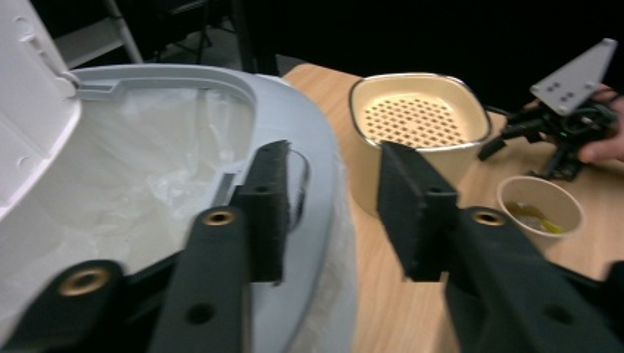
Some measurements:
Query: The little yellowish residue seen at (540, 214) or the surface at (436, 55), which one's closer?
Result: the little yellowish residue seen at (540, 214)
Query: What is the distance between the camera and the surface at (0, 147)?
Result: roughly 6.2 inches
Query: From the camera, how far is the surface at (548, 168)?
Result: roughly 15.3 inches
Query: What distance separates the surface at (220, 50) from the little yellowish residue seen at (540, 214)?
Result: roughly 85.9 inches
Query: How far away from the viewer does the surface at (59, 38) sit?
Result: roughly 64.7 inches
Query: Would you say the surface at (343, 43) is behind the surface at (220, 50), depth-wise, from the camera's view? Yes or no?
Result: no
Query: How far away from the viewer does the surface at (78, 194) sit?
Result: roughly 8.5 inches
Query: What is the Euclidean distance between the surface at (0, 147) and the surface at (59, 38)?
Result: roughly 79.0 inches
